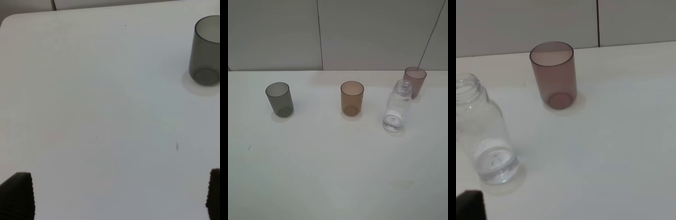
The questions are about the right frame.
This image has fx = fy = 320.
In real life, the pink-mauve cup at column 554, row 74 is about 11.2 cm long.
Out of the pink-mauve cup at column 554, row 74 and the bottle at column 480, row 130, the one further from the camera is the pink-mauve cup.
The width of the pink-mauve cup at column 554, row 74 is 6.4 cm.
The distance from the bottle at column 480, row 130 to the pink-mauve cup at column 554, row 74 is 15.8 cm.
